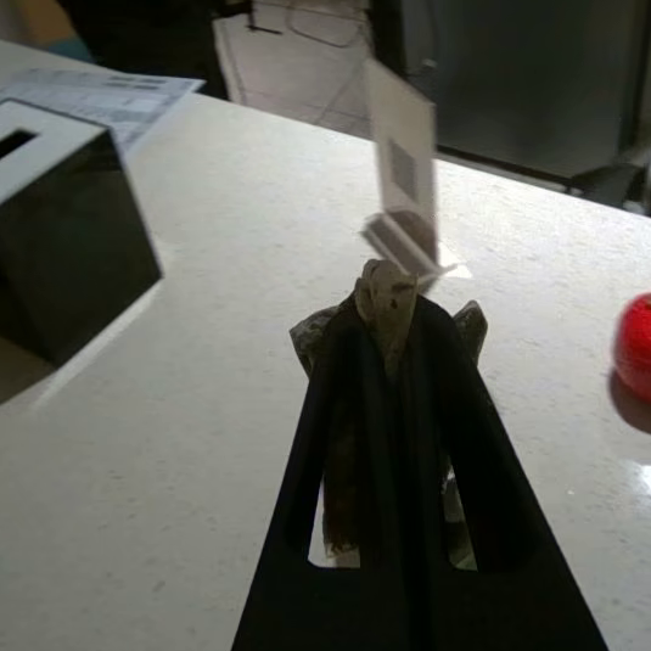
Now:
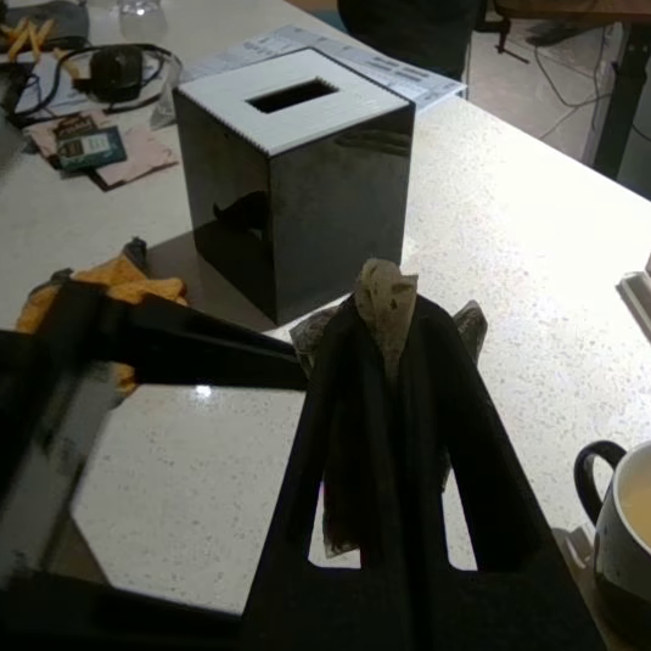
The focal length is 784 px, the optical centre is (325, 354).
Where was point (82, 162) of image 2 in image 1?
out of view
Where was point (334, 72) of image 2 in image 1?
[33, 118]
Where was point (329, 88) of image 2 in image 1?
[29, 135]
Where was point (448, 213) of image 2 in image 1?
[201, 210]
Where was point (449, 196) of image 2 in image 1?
[200, 193]
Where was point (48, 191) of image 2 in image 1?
out of view
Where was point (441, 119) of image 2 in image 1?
[183, 121]
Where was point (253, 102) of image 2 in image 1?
out of view
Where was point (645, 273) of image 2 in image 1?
[384, 213]
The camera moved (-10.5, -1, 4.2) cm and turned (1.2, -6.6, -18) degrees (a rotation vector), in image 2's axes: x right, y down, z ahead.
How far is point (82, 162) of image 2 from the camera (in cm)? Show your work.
Match in image 1: out of view, so can't triangulate
Estimated depth ≈ 79.6 cm
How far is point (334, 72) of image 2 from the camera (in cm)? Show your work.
Match in image 1: (33, 118)
Lens distortion: small
Without the rotation = (33, 118) rotated by (-1.2, 6.6, 18) degrees = (213, 80)
Disparity in x = 213 − 334 = -121 px
Pixels from centre = 213 − 325 = -112 px
Depth = (focal length × move right − pixels from centre × move ahead) / disparity = (784 × (-10.5) − (-112) × 4.2) / (-121) = (-8232 − (-470.4)) / (-121) = -7761.6 / (-121) = 64.1 cm
